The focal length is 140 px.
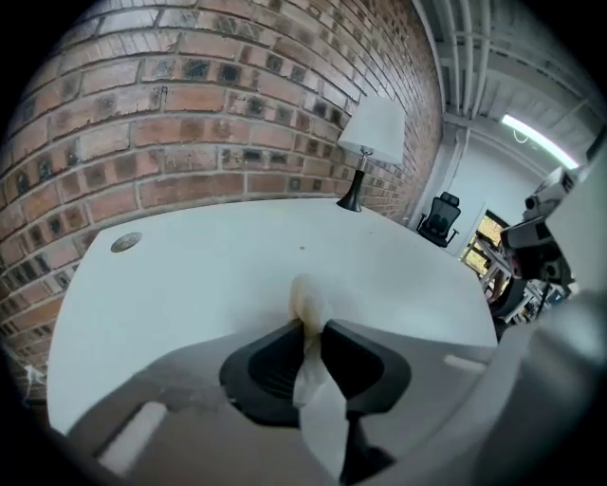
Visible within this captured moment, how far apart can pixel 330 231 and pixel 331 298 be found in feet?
0.566

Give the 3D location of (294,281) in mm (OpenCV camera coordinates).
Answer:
(-14, 36, 150)

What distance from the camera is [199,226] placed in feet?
0.693

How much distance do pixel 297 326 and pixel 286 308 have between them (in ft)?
0.120

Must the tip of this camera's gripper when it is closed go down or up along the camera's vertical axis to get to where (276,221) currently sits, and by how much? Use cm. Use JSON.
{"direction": "up", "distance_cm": 10.7}

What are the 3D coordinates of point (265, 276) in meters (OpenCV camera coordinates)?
(-0.048, 0.033, 0.159)

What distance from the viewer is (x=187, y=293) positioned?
4.48 inches

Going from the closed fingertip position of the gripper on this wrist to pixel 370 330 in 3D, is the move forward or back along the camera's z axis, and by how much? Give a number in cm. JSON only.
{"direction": "back", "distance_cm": 2.9}

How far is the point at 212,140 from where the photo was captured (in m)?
0.221

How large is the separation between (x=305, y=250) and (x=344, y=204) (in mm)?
328

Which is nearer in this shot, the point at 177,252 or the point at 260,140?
the point at 177,252

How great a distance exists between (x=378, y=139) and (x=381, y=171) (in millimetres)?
545

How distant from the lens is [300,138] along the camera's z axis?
343 mm

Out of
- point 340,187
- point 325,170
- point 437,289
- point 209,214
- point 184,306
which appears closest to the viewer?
point 184,306

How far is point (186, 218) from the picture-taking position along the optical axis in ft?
0.730

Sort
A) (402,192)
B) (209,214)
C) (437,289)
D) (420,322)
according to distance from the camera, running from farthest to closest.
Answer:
(402,192)
(209,214)
(437,289)
(420,322)

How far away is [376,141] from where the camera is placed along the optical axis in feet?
1.007

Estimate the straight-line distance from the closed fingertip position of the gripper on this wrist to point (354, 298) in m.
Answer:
0.068

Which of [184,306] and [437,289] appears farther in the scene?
[437,289]

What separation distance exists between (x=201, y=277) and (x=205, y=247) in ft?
0.191

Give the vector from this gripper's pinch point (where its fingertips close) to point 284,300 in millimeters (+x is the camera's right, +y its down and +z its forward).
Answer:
(-31, 0, 29)

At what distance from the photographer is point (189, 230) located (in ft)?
0.645

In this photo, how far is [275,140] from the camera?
30.8 centimetres

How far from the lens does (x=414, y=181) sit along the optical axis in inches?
57.85

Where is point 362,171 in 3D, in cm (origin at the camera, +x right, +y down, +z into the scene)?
(18.7, -26.0, 43.3)

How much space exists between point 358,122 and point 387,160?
6.91 inches

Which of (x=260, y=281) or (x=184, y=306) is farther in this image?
(x=260, y=281)
